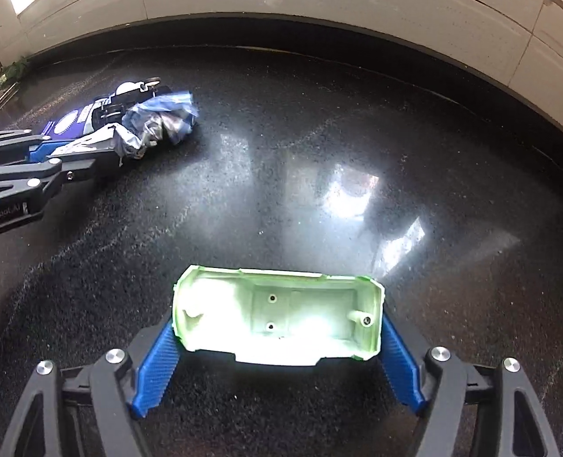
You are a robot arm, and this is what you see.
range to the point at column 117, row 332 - 0.111 metres
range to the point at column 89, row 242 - 0.135 metres
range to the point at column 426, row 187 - 0.154 metres
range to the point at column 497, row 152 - 0.177 metres
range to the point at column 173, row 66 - 0.234 metres
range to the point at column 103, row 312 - 0.116 metres
